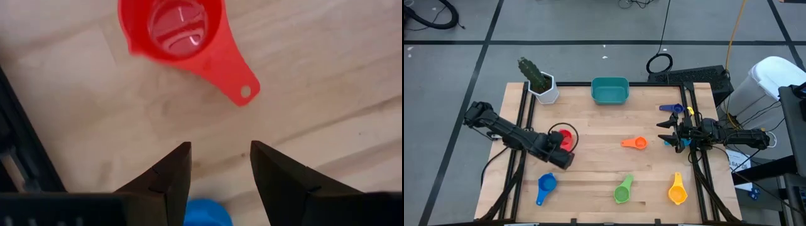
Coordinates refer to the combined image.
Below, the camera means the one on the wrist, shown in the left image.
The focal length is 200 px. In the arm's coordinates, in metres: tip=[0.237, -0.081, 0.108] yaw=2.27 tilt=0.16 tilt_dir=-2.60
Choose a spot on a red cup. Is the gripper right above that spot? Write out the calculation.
Red cup: at (172, 25)
Where the gripper would land: (209, 111)
Error right in the image ~ -0.038 m
Error up in the image ~ 0.090 m
Image right, in the arm's axes = (cos(yaw), sin(yaw)) = (cos(2.27), sin(2.27)) = (-0.644, 0.765)
Image up, in the arm's axes = (-sin(yaw), cos(yaw)) = (-0.765, -0.644)
Move = error right * image right + error up * image up = -0.038 * (-0.644, 0.765) + 0.090 * (-0.765, -0.644) = (-0.044, -0.087) m
Goal = tip + move = (0.237, -0.081) + (-0.044, -0.087) = (0.193, -0.168) m
Length of the move = sqrt((-0.044)**2 + (-0.087)**2) = 0.097 m
Lined up (within 0.02 m)? 0.097 >= 0.02, so no
